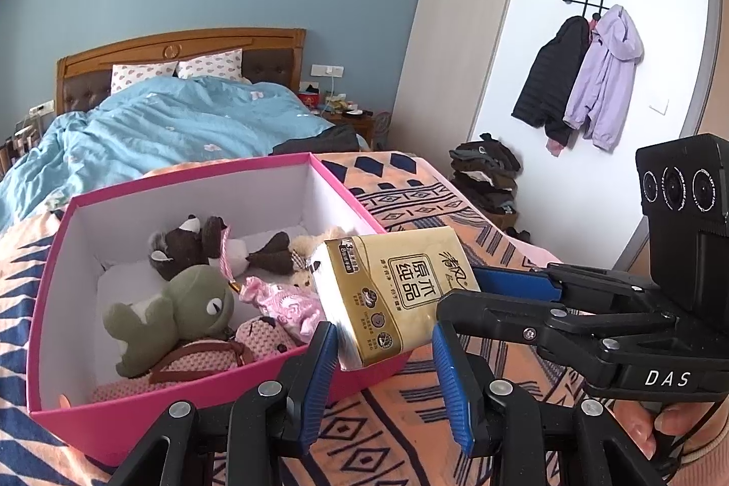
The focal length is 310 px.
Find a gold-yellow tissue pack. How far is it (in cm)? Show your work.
Location: (393, 294)
Opposite edges: (379, 234), (416, 347)
Size in pixels = sqrt((416 - 379)^2 + (347 - 234)^2) = 119 px
Real size ≈ 4.8 cm
Depth = focal length * real size / size in pixels = 310 * 4.8 / 119 = 12.5 cm
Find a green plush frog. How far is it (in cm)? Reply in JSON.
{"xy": [184, 309], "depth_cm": 19.9}
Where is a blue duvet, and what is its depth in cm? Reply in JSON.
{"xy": [173, 127], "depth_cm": 88.4}
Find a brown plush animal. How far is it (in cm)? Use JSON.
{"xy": [194, 244], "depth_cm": 25.4}
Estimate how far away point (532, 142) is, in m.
1.421
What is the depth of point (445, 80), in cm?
179.2
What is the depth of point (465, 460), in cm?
20.7
